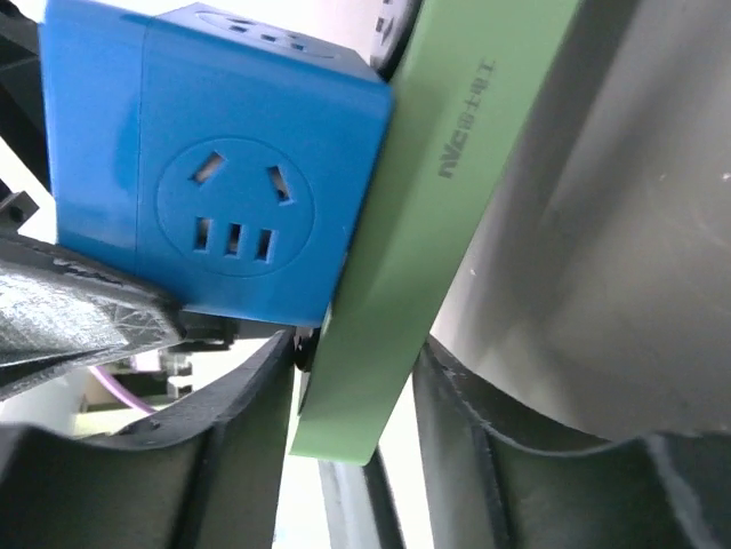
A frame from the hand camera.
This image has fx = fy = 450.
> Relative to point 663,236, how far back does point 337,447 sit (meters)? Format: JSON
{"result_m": 0.040}
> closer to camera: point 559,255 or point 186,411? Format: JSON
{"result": "point 186,411"}
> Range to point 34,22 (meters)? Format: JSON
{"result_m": 0.128}
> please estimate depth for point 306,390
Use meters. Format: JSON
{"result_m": 0.123}
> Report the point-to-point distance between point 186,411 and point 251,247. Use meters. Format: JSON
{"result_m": 0.035}
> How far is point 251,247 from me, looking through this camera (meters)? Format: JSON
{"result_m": 0.095}
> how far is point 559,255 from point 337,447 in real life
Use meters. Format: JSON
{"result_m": 0.083}
